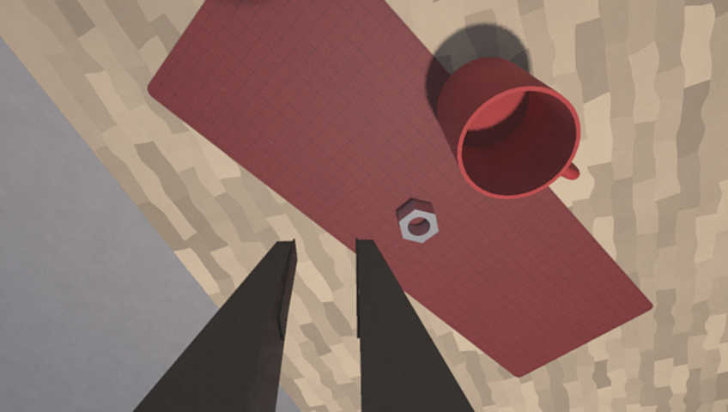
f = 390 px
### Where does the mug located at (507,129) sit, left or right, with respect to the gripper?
Right.

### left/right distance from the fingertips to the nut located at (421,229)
8.2 cm to the right.

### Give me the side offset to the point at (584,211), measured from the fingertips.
26.2 cm to the right.

